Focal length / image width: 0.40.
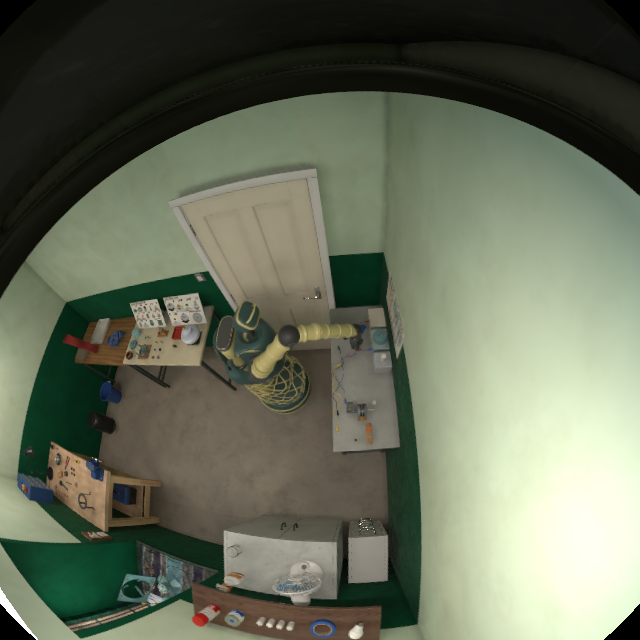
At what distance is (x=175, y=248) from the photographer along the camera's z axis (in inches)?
67.65

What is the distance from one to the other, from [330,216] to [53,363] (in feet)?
11.716

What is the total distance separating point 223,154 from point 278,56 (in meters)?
0.625

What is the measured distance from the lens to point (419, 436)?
41.66 inches

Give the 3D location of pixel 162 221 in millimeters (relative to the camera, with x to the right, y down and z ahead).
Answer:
(-1112, -695, 1493)

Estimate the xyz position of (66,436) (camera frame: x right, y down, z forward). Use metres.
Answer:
(-3.216, 1.478, 1.882)

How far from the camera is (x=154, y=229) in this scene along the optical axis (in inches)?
60.66

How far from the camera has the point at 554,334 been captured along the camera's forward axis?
0.271 m

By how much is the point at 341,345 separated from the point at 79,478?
2962 millimetres

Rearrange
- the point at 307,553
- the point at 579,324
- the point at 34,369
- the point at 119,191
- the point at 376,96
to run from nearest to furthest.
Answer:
the point at 579,324, the point at 376,96, the point at 307,553, the point at 119,191, the point at 34,369

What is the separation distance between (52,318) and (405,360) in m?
3.840

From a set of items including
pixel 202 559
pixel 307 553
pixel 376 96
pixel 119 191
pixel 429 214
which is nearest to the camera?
pixel 429 214

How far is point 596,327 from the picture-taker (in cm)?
18.4

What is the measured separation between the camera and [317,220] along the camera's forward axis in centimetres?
144.7

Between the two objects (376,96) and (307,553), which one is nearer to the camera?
(376,96)

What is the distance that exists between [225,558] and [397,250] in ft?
7.387

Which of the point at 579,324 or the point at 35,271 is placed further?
the point at 35,271

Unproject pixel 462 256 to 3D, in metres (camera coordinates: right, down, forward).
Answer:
(0.367, -0.164, 0.581)

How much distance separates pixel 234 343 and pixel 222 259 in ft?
1.988

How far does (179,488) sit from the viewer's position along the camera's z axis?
7.019 ft

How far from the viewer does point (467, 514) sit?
1.587 ft

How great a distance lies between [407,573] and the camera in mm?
933

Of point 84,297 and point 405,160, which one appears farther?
point 84,297
